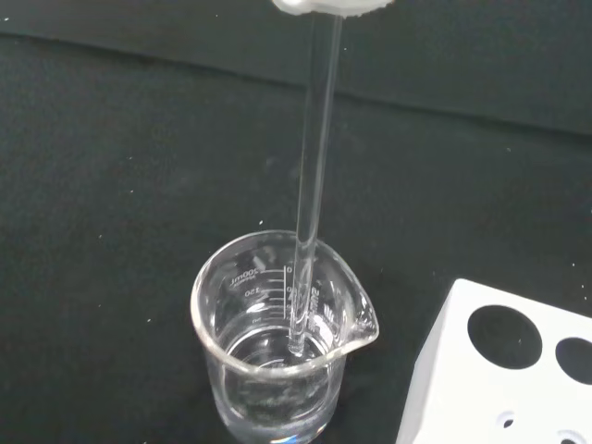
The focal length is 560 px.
(1) Check if pixel (317, 302) is closer to camera than pixel (355, 287). Write 1 for yes and 0 for no.
Solution: 0
(2) Could you estimate how far pixel (112, 410) is from the camera? Roughly is fine.
Solution: 293 mm.
(3) Which is closer to where the photo was taken from, pixel (168, 411) or pixel (569, 388)?
Solution: I'd say pixel (569, 388).
(4) Let me know the depth of the rack at pixel (504, 371). Roughly is fine.
Solution: I'd say 223 mm.
